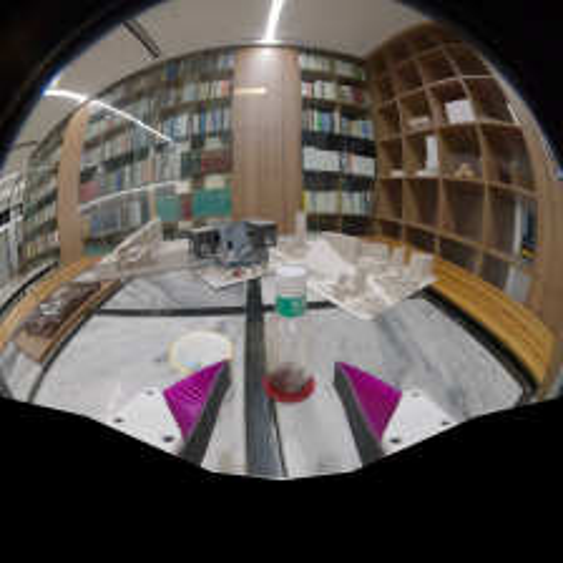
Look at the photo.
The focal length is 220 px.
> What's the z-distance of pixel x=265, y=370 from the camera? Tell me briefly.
Estimated at 0.390 meters.
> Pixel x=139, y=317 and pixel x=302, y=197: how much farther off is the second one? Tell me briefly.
Pixel x=302, y=197 sits 1.776 meters further back.
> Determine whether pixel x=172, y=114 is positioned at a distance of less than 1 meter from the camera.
no
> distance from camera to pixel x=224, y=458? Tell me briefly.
Maybe 0.215 meters.
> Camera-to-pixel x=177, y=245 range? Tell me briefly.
Maybe 1.039 meters.
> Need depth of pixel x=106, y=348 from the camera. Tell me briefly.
Close to 0.398 meters.
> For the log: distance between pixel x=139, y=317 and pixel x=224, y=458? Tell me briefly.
My estimate is 0.496 meters.
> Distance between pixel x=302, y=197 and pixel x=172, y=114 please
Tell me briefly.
Best guess: 1.977 meters.
